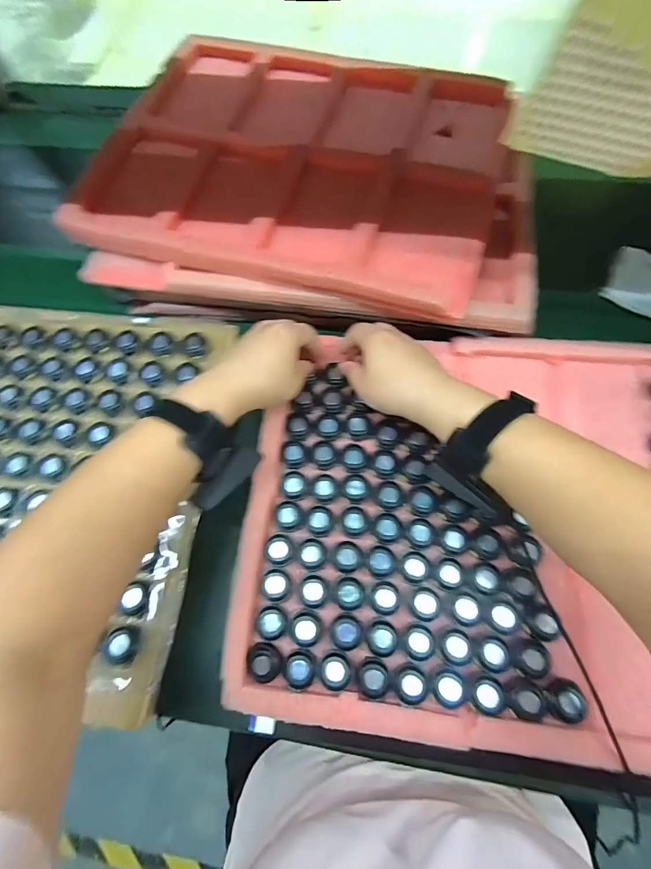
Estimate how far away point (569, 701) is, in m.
0.308
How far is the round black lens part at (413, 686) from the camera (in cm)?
31.8
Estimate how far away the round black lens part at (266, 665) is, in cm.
33.2
